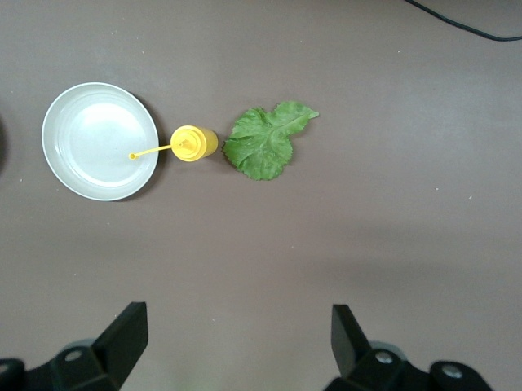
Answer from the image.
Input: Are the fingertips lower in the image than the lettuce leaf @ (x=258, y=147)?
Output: yes
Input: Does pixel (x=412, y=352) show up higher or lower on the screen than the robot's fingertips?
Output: lower
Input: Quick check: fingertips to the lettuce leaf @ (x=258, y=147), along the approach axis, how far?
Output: 39.4cm
